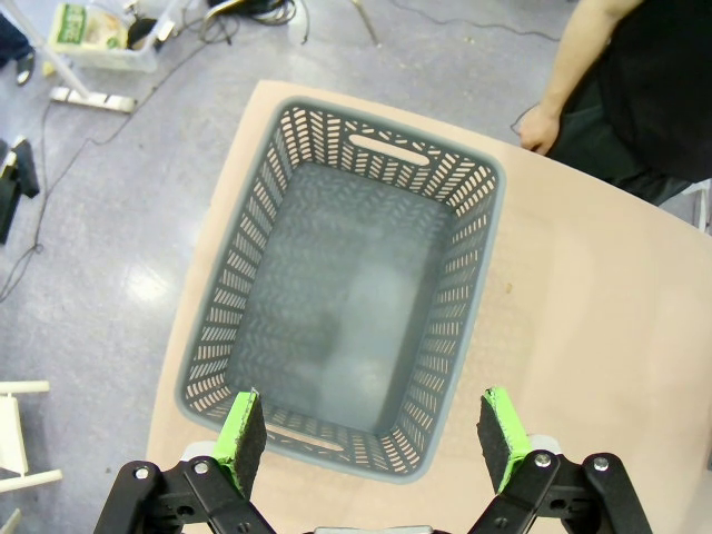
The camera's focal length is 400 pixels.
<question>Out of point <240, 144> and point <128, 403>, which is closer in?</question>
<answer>point <240, 144></answer>
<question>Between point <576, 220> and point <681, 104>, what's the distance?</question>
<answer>27.1 cm</answer>
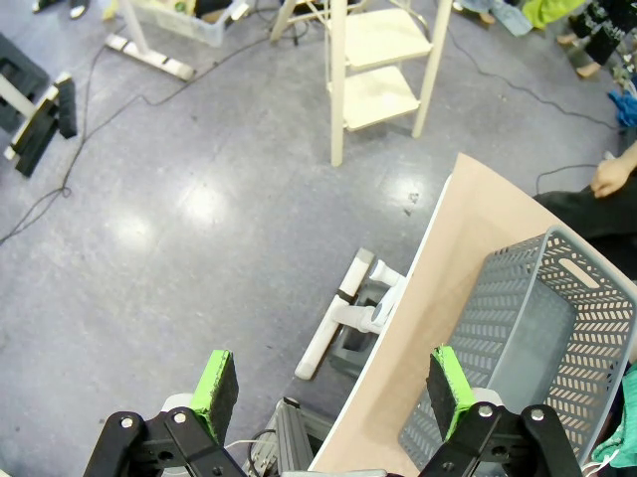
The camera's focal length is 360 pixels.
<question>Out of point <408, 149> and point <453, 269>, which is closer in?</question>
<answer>point <453, 269></answer>
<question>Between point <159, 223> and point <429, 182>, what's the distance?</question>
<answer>105.0 cm</answer>
